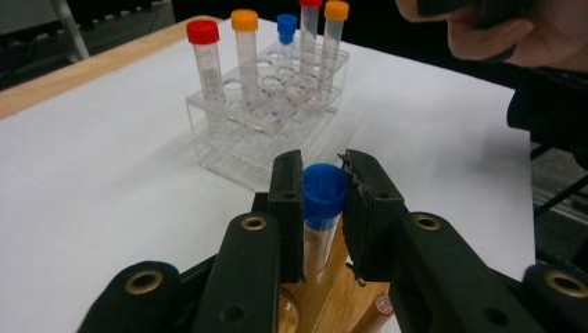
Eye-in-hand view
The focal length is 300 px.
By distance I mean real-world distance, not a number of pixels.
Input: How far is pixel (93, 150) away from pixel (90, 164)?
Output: around 2.0 centimetres
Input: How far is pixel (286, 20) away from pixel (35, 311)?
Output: around 26.7 centimetres
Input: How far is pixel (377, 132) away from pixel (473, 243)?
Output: around 14.8 centimetres
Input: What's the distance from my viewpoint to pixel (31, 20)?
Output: around 136.4 centimetres
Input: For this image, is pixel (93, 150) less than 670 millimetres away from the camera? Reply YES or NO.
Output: YES
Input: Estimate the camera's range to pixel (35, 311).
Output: around 18.6 centimetres
